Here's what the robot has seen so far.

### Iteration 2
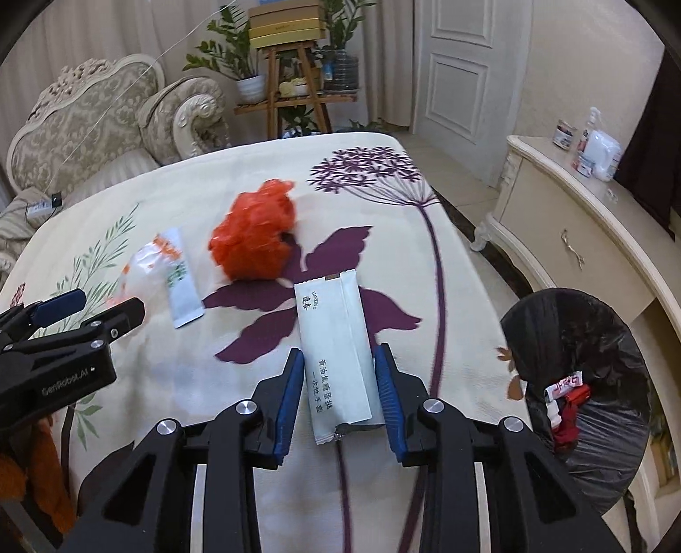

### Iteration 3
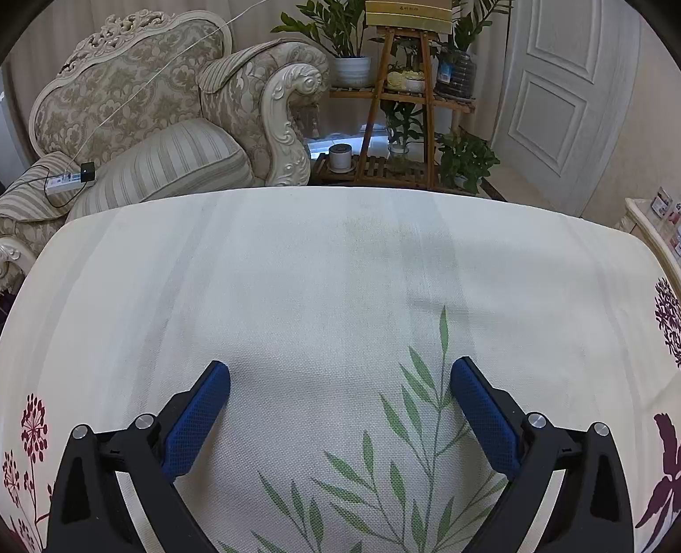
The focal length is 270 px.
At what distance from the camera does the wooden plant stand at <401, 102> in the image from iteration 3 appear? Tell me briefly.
36.0 inches.
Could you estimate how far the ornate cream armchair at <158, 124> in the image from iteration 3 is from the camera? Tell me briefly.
Roughly 33.7 inches.
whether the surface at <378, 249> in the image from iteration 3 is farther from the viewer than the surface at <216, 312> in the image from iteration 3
Yes
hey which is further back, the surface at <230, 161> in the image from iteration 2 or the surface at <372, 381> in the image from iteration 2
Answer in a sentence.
The surface at <230, 161> in the image from iteration 2 is the more distant one.
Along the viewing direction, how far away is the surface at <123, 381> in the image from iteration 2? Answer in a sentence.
It's about 4.8 inches away.
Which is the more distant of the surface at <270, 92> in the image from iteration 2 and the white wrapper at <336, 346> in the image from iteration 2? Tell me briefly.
Probably the surface at <270, 92> in the image from iteration 2.
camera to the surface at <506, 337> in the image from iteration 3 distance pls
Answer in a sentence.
The depth is 4.5 inches.
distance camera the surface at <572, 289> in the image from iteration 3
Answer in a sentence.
It's 5.1 inches away.
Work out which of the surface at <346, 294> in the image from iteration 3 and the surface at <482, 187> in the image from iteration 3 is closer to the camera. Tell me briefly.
The surface at <346, 294> in the image from iteration 3.
